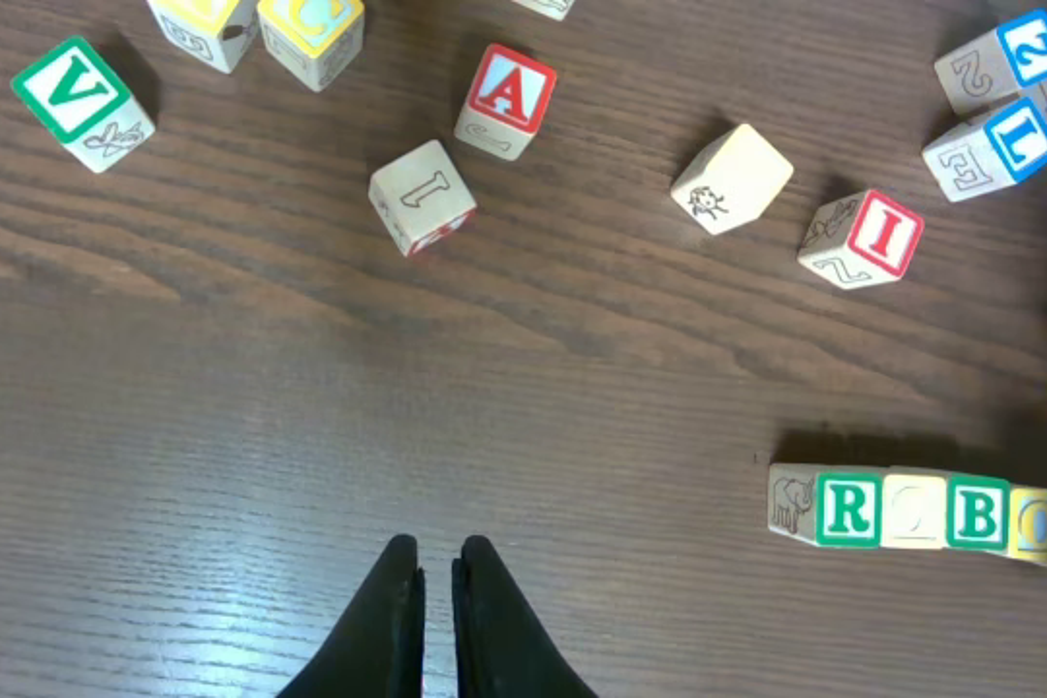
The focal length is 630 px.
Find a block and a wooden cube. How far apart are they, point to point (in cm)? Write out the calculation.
Block: at (68, 86), depth ≈ 21.9 cm
Wooden cube: at (865, 231), depth ≈ 26.0 cm
Offset across the image ≈ 31.1 cm
Depth offset = 26.0 - 21.9 = 4.1 cm
Distance = sqrt(offset across the image^2 + depth offset^2) = sqrt(31.1^2 + 4.1^2) = 31.4 cm
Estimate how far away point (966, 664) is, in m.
0.291
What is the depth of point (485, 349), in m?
0.267
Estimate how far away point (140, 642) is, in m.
0.242
